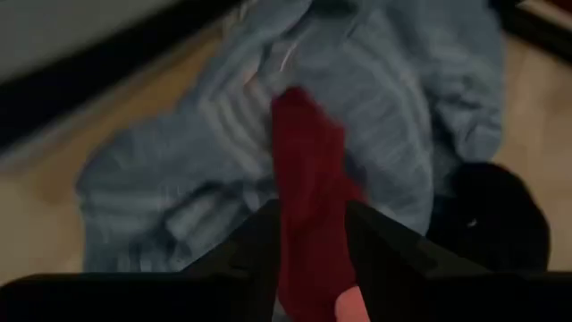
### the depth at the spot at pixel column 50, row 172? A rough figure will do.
The depth is 0.24 m.

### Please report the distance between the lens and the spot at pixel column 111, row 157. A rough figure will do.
0.16 m, roughly.

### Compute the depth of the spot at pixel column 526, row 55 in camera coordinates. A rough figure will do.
Somewhere near 0.47 m.

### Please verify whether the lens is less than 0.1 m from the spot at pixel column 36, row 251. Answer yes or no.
No

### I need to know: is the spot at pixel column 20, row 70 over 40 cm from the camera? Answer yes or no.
No

